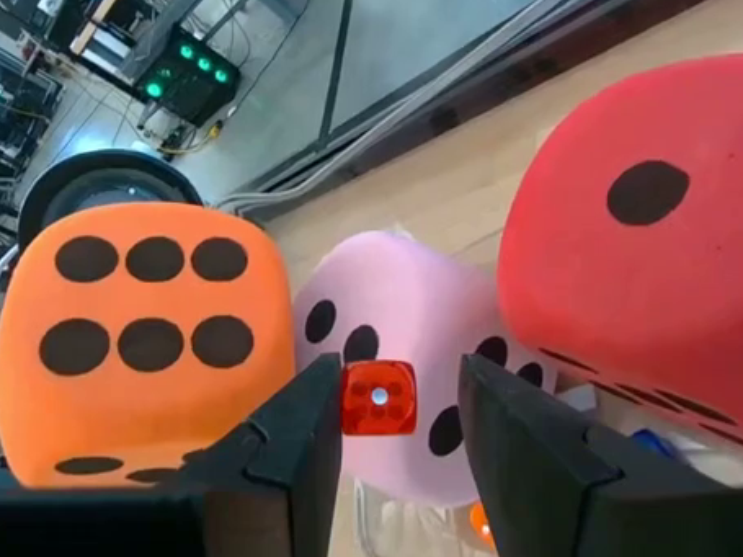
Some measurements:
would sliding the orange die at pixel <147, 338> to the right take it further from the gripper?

no

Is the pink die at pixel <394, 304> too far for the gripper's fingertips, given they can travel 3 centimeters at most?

yes

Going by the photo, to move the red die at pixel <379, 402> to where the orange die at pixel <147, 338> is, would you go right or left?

left

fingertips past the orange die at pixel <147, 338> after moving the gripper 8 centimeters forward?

yes

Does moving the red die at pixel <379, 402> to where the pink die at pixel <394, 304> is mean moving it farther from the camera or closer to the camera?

farther

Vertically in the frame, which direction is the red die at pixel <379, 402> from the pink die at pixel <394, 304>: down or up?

down

